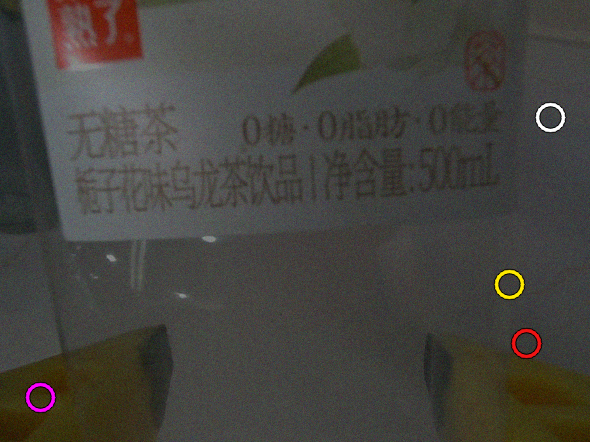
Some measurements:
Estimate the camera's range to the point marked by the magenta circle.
61 mm
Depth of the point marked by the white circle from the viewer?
332 mm
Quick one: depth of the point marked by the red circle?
235 mm
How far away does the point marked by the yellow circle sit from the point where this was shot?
269 mm
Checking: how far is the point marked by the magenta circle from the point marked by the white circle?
410 mm
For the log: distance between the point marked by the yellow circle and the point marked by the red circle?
48 mm
